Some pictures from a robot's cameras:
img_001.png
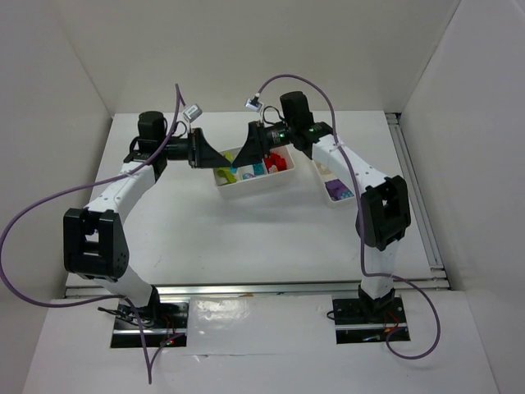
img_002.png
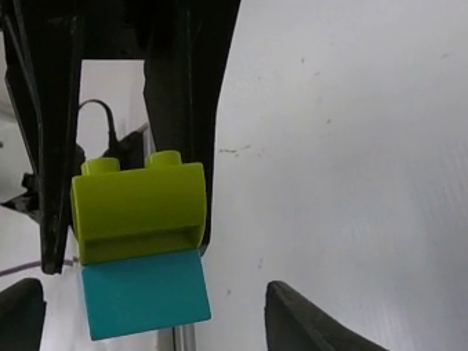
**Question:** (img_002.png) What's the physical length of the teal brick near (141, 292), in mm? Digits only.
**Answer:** 33

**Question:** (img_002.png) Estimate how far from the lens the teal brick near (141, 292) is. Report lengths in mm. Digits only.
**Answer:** 145

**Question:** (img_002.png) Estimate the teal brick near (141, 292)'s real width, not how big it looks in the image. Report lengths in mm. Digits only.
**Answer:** 19

